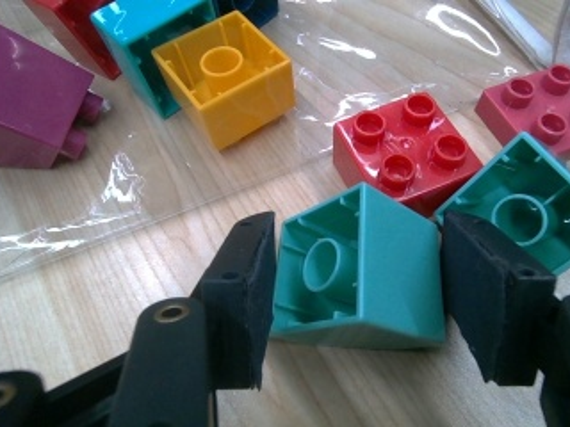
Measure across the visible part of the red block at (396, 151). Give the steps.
Actual span: about 3.3 cm
Opposite edges: (366, 112), (439, 206)
Span in pixels = sqrt((439 - 366)^2 + (206 - 112)^2) = 119 px
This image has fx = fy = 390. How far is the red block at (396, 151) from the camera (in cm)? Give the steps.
Distance from the camera = focal length * actual span / span in pixels = 390 * 3.3 / 119 = 10.8 cm
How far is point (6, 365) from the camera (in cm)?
9.9
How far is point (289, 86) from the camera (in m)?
0.123
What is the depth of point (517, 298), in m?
0.063
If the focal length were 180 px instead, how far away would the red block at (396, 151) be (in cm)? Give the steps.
Distance from the camera = focal length * actual span / span in pixels = 180 * 3.3 / 119 = 5.0 cm
